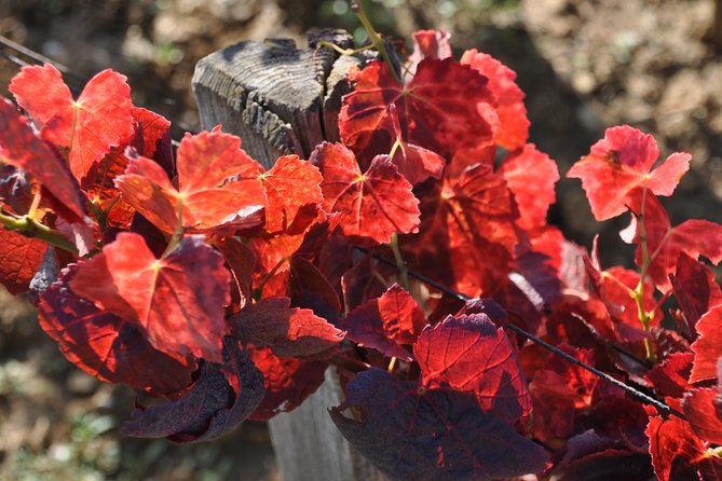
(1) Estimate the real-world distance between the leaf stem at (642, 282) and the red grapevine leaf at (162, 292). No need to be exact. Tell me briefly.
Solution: That's roughly 290 mm.
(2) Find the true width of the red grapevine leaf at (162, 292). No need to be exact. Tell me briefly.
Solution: Somewhere near 68 mm.
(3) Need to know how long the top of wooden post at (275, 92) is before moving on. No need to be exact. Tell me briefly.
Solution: Around 110 mm long.
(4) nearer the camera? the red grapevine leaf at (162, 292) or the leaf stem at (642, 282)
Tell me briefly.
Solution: It's the red grapevine leaf.
